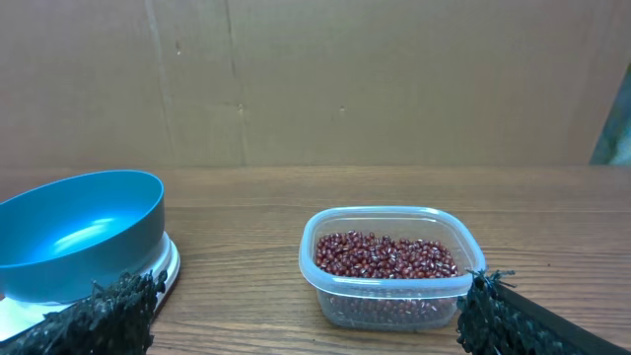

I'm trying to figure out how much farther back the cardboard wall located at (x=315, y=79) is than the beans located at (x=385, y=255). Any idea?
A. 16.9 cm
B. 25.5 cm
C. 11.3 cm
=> B
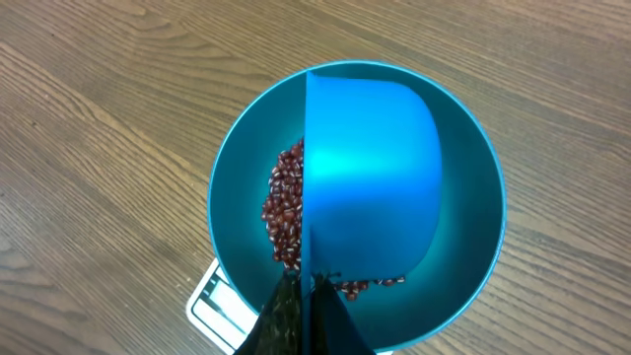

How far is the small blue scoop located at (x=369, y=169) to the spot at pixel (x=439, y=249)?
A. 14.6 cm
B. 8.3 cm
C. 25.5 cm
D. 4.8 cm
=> A
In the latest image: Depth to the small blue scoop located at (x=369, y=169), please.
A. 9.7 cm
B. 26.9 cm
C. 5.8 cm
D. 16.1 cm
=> A
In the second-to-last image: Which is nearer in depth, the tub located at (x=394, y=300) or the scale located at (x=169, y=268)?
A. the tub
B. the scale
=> A
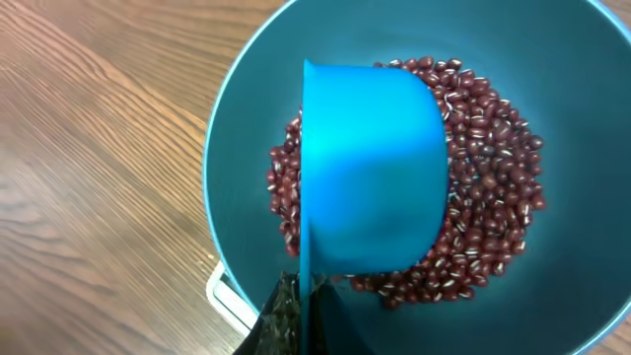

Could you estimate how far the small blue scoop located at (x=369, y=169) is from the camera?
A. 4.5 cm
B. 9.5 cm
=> B
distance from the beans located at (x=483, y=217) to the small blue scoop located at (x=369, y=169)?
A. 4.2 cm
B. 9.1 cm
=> B
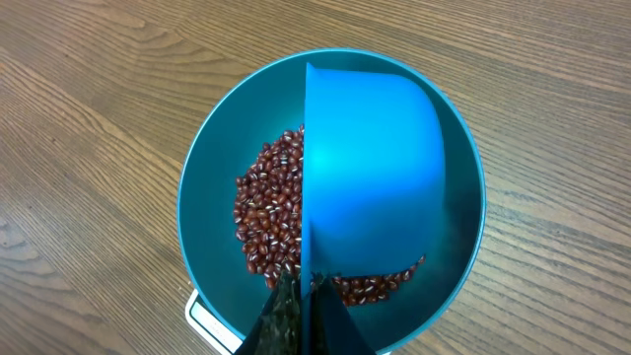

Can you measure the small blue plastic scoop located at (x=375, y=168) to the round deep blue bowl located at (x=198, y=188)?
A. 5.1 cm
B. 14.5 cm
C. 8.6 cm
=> B
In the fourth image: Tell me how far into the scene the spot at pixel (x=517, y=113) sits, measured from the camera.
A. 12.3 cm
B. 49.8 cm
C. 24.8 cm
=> C
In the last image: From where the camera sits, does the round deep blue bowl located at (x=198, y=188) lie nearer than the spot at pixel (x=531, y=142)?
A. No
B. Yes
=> B
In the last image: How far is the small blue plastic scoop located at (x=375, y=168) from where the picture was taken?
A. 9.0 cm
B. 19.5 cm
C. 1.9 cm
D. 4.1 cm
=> A
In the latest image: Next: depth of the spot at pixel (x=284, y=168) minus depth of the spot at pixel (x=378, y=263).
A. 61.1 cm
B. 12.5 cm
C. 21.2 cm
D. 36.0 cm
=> B
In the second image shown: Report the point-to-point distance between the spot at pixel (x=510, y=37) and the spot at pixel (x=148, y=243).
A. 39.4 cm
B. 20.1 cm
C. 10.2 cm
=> A
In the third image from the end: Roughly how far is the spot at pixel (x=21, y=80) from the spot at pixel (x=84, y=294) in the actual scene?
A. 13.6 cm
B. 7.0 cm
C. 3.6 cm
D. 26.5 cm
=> D
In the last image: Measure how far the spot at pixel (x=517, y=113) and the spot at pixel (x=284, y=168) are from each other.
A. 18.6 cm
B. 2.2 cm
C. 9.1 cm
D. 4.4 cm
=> A
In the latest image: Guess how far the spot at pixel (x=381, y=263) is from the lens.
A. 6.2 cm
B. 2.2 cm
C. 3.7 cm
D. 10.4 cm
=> D
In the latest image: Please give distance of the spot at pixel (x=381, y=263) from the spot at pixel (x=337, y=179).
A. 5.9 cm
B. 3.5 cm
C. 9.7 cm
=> B
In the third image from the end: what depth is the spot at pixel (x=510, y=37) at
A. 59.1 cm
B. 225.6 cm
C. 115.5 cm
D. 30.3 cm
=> D
